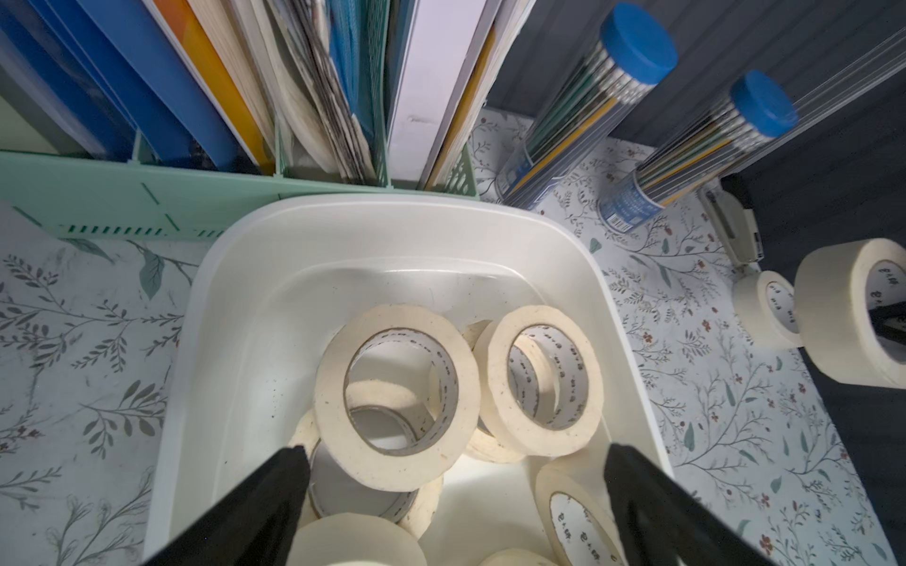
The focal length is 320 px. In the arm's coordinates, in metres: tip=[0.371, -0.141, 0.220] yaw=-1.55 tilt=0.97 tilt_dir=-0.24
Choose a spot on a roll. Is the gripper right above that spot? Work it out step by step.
Roll: pixel (388, 470)
Spot straight below the gripper: (384, 454)
Error right in the picture ≈ 0.003 m
Error up in the picture ≈ -0.008 m
Picture right, in the arm's axes = (cos(yaw), sin(yaw)) = (cos(-1.55), sin(-1.55)) = (0.021, -1.000)
Picture up, in the arm's axes = (-sin(yaw), cos(yaw)) = (1.000, 0.021)
Move = error right * picture right + error up * picture up = 0.003 * (0.021, -1.000) + (-0.008) * (1.000, 0.021) = (-0.008, -0.003) m
Target = tip + move = (0.371, -0.141) + (-0.008, -0.003) = (0.363, -0.144) m
Distance to move = sqrt((-0.008)^2 + (-0.003)^2) = 0.009 m
Lined up (within 0.02 m)? 0.009 < 0.02, so yes
